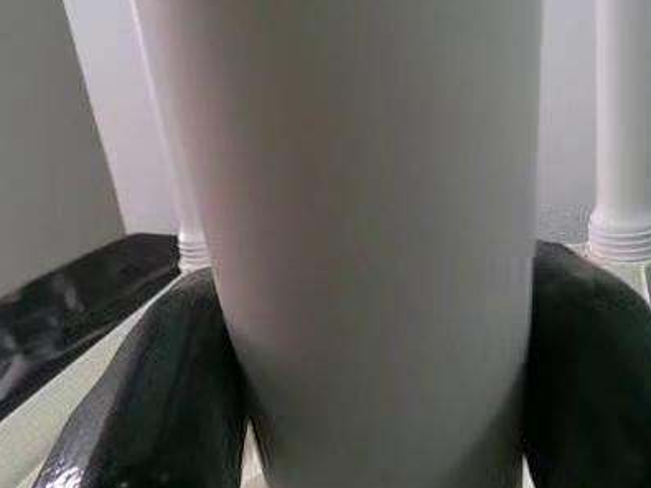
Question: Where along the depth axis is the spot at (149, 333), counting from the camera?
(A) 14 cm
(B) 7 cm
(C) 27 cm
(D) 4 cm
Answer: B

Question: Estimate depth: the spot at (465, 345).
(A) 3 cm
(B) 6 cm
(C) 2 cm
(D) 1 cm
Answer: B

Question: Where along the depth axis is the spot at (346, 22), counting from the camera?
(A) 10 cm
(B) 5 cm
Answer: B

Question: What is the direct line distance between the spot at (346, 22) and the spot at (465, 345)?
Answer: 3 cm.

Question: Is the spot at (533, 28) less than 4.2 cm out from the lens?
(A) No
(B) Yes
Answer: A

Question: distance camera the spot at (648, 190)
(A) 85 cm
(B) 43 cm
Answer: B

Question: I need to know if the spot at (457, 302) is closer than 9 cm to the camera.
(A) No
(B) Yes
Answer: B

